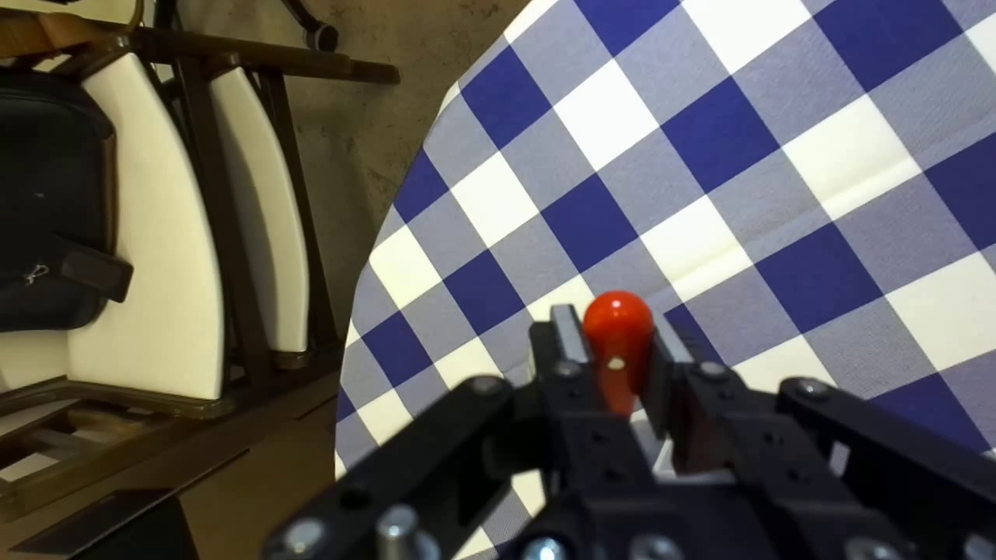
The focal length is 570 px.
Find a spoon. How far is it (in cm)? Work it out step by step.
Position in the image: (618, 311)
Opposite edges: (608, 291), (639, 393)
Span in the image = √((639 − 608)² + (393 − 291)²) = 107 px
Physical span ≈ 3.0 cm
Distance = focal length × physical span ÷ span in the image = 570 × 3.0 ÷ 107 = 16.0 cm
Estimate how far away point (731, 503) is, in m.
0.09
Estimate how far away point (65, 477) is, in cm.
65.9
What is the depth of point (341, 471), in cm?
45.2
